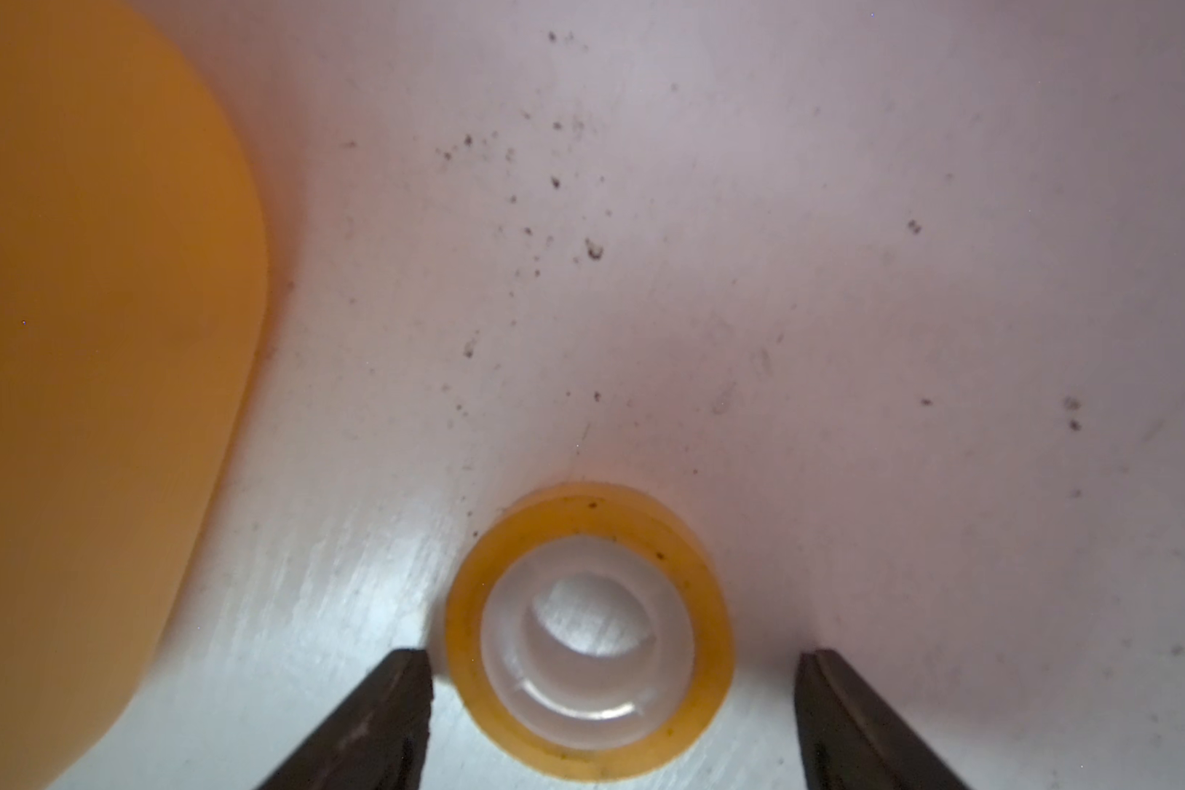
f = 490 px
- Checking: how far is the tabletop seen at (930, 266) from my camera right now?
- The camera is 8.3cm from the tabletop.
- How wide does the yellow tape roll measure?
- 5.4cm, roughly.
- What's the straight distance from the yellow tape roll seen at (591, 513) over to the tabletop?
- About 7.0cm.
